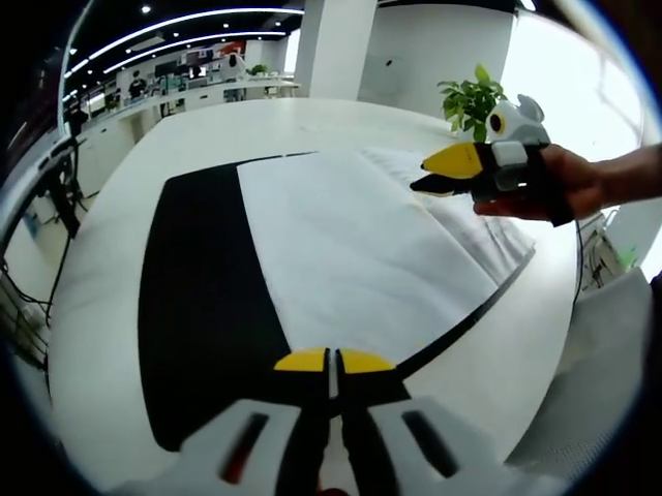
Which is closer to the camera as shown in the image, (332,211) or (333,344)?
(333,344)

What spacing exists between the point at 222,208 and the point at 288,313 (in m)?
0.139

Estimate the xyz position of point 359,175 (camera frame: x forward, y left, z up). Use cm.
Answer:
(27.7, -3.5, 9.7)

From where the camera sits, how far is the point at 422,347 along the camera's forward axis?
5.06 inches

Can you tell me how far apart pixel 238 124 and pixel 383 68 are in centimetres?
326.5

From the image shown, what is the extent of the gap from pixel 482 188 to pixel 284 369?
212mm

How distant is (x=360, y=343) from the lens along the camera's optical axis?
127 mm

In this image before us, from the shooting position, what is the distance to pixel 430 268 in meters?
0.176

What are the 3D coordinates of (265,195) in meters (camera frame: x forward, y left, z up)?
(0.225, 0.074, 0.057)

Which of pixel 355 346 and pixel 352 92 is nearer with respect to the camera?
pixel 355 346

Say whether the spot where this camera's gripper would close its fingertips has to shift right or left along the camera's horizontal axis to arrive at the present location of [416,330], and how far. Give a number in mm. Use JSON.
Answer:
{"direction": "right", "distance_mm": 54}

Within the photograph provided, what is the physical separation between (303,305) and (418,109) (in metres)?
3.092

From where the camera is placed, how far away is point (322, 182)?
0.255m

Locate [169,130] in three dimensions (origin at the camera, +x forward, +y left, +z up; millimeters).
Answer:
(426, 475, 340)

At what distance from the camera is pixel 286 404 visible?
63 millimetres

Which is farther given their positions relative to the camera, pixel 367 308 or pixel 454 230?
pixel 454 230

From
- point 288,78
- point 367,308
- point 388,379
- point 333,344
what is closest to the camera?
point 388,379

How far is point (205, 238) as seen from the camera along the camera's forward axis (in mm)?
173

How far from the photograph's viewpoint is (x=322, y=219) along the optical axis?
20.6 centimetres

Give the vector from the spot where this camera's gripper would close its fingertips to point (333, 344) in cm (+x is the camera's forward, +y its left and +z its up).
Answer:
(0.9, 0.3, -0.1)

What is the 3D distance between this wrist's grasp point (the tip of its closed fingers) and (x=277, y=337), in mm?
39

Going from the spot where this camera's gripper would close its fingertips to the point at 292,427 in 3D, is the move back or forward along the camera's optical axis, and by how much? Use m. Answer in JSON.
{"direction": "back", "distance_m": 0.066}

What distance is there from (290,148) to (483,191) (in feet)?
0.976

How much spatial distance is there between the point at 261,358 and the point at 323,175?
0.736 ft

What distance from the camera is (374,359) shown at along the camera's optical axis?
0.095 meters

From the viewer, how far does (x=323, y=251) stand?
0.178 m

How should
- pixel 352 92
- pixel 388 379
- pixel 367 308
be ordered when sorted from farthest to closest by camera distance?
pixel 352 92 → pixel 367 308 → pixel 388 379
